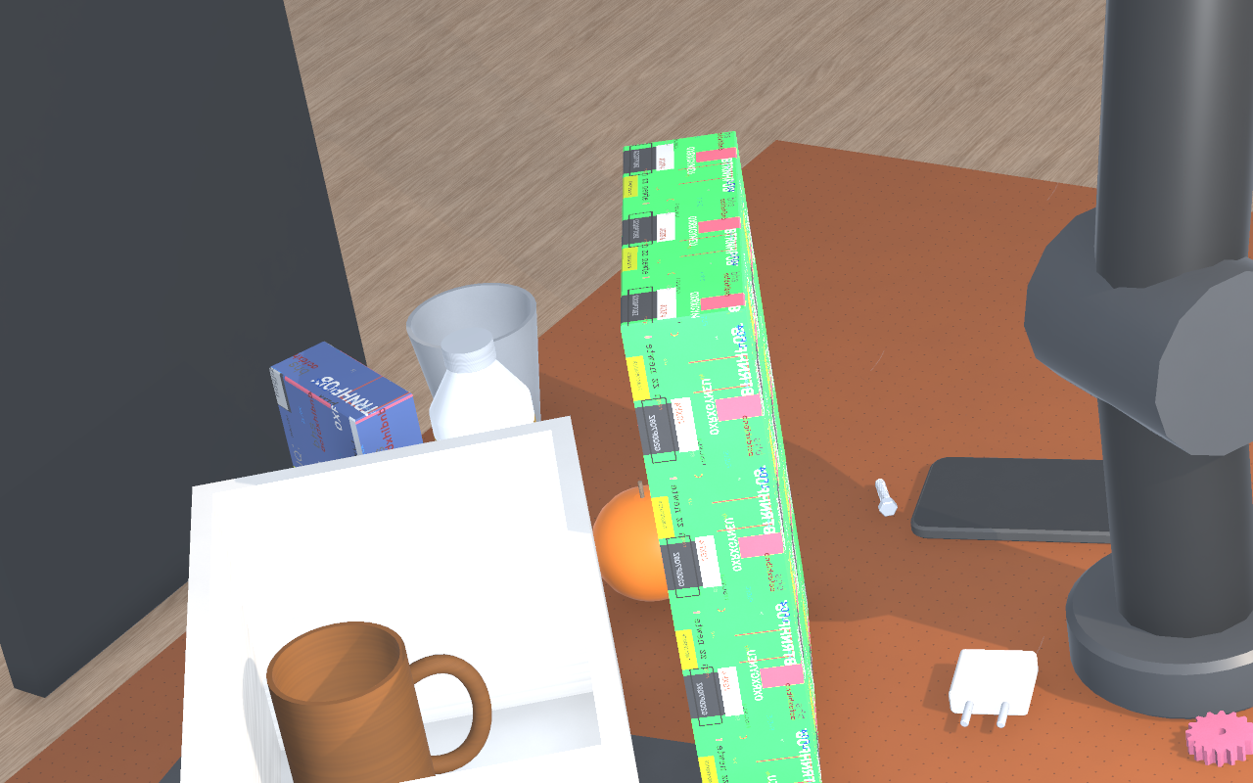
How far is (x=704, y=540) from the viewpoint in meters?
1.487

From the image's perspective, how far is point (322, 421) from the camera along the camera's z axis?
164.0 centimetres

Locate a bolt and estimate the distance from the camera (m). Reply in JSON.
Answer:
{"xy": [885, 499], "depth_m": 1.792}

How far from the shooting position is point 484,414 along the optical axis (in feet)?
5.777

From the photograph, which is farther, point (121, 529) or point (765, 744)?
point (121, 529)

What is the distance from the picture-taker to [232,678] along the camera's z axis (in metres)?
1.538

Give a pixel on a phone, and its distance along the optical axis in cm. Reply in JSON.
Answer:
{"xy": [1013, 500], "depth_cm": 177.2}

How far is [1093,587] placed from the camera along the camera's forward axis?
163.8 centimetres

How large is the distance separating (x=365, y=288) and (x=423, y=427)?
1.308 feet

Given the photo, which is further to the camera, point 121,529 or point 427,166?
point 427,166

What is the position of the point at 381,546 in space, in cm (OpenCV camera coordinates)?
(-12.9, 8.2, 162.2)

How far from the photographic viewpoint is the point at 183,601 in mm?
3498

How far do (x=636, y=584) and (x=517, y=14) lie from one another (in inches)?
124.94

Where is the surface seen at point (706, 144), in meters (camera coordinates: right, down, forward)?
(0.041, -0.127, 1.579)

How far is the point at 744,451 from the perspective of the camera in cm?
146.1

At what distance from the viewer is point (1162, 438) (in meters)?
1.529

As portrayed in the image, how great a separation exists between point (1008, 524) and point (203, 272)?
1.853 meters

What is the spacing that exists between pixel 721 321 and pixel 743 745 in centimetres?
24.3
